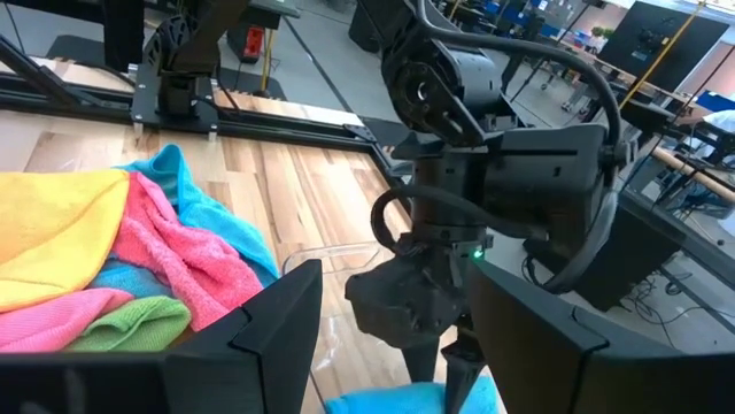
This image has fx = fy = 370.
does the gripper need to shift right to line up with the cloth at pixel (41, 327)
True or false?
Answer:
False
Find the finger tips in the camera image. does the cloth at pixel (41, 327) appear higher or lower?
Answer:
Lower
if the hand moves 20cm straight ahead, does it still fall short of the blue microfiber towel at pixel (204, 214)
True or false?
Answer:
True
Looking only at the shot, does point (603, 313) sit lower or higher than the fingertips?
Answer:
Lower
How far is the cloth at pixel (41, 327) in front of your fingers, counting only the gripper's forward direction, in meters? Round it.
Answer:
~0.12m
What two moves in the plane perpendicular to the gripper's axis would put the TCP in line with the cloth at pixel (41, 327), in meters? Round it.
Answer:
Left by 0.24m, down by 0.11m
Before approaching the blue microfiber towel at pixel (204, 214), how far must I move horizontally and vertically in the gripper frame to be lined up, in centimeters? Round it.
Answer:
Left by 20cm, down by 11cm
